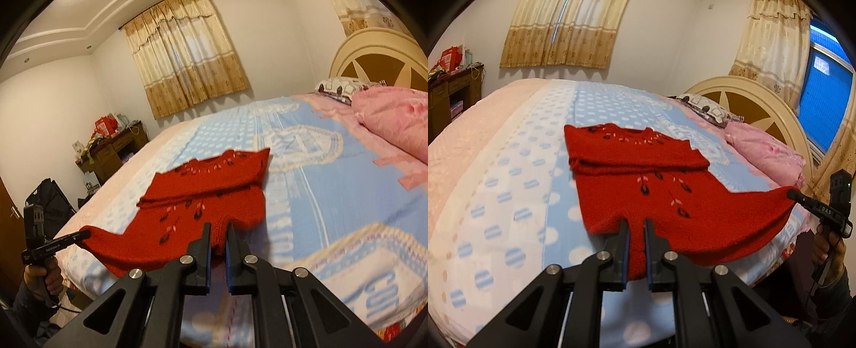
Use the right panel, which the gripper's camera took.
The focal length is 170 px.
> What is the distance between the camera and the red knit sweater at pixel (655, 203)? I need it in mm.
283 mm
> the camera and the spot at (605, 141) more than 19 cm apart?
Yep
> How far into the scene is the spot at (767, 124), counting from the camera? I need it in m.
0.903 m
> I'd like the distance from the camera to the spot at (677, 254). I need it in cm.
7.6 cm
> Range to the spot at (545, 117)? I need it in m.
0.460 m
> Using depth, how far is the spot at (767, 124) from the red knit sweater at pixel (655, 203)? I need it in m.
1.254 m
